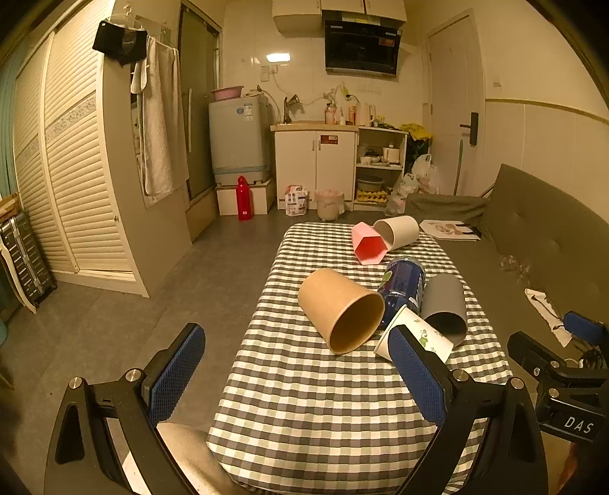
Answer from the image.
If the brown paper cup near (333,308) is the reference, is the pink hexagonal cup near (369,245) closer to the camera or farther away?
farther
Considering the gripper fingers open to 5 centimeters, is the brown paper cup near (333,308) narrow enough to fit between them?
no
